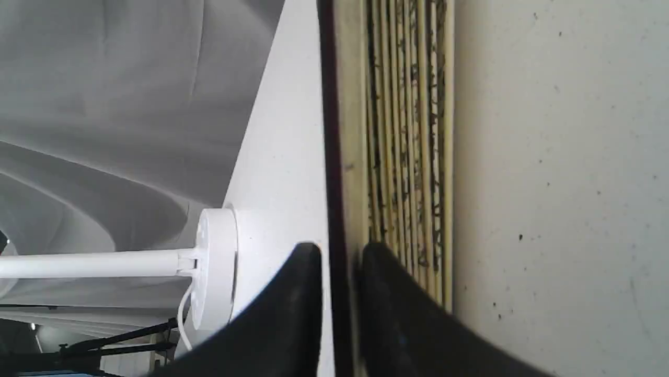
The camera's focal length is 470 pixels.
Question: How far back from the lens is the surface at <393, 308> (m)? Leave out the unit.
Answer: 0.083

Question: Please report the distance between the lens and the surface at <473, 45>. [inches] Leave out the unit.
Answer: 5.9

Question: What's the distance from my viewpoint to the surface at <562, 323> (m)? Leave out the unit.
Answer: 0.117

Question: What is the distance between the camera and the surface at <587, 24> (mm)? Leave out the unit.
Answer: 115

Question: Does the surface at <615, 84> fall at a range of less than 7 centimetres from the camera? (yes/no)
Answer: no

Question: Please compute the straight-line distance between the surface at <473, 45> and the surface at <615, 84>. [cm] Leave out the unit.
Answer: 5.0

